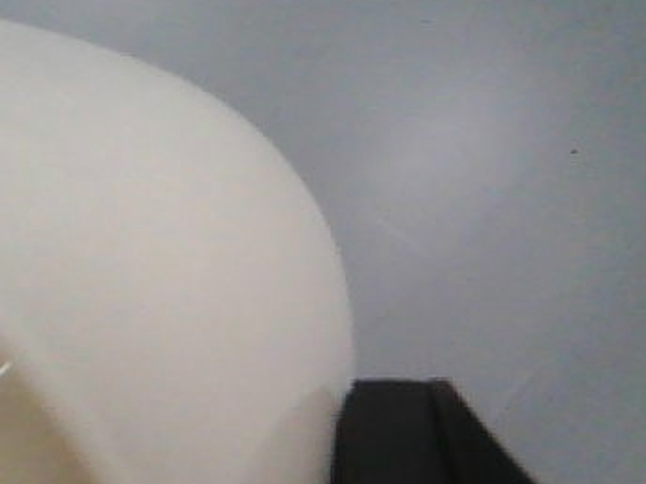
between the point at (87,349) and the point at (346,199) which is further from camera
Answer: the point at (346,199)
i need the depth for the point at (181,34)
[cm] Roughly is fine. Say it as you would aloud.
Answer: one hundred sixty-one centimetres
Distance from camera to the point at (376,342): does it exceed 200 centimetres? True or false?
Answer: false
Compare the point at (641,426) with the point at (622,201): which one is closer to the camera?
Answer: the point at (641,426)
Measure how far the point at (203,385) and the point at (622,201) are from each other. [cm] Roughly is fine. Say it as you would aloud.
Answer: one hundred twenty-seven centimetres
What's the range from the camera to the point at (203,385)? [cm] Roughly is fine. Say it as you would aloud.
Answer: ten centimetres
